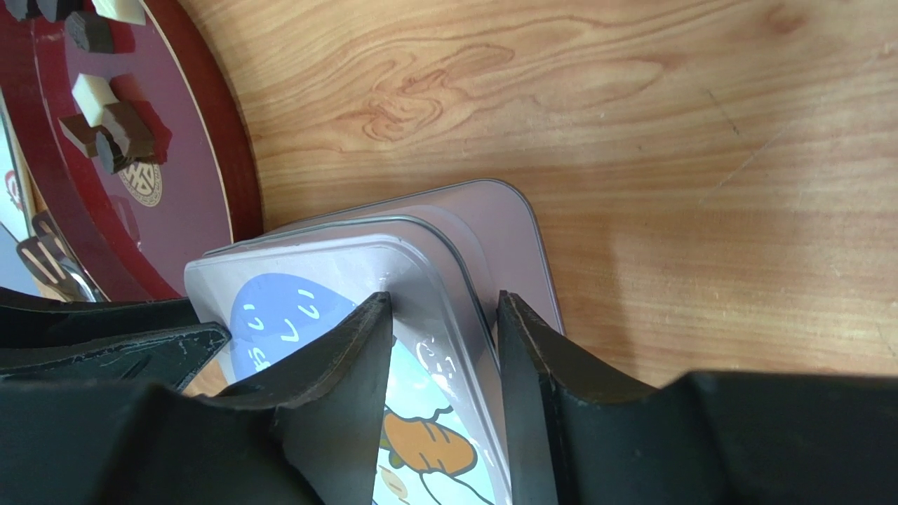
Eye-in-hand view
Side of the chocolate with respect to the end effector: left or right? Tell me briefly. left
Side of the square grey tin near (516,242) with respect to the end effector: left or right? Tell me briefly. right
what depth is the square grey tin at
Use inches. Tell me briefly. 6.6 inches from the camera.
Project the fingertip-to-chocolate vector onto the approach axis: how long is it (inches)? Answer in a sentence. The chocolate is 7.4 inches ahead.
